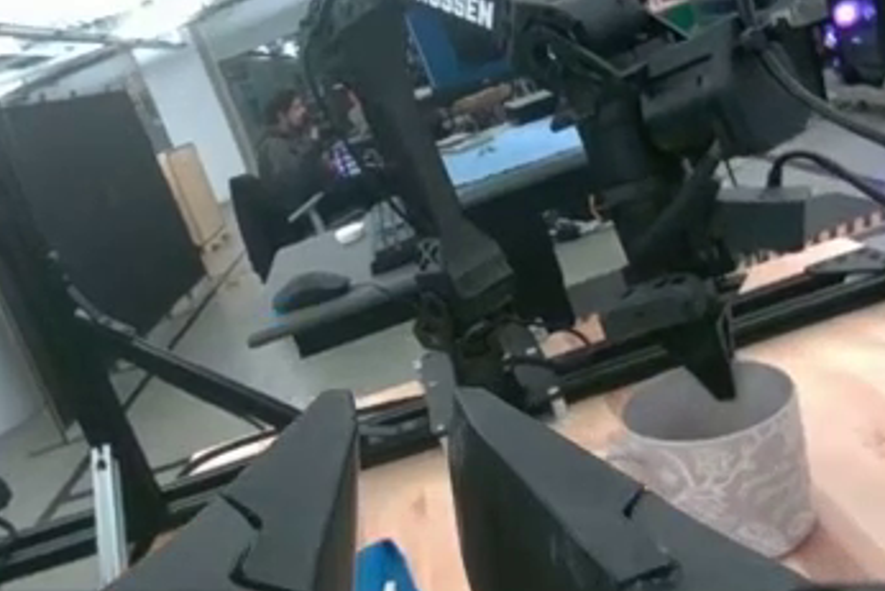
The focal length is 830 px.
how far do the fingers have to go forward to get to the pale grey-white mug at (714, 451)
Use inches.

12.0 inches

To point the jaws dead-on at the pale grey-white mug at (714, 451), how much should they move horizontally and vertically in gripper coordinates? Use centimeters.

right: 20.9 centimeters and down: 19.9 centimeters

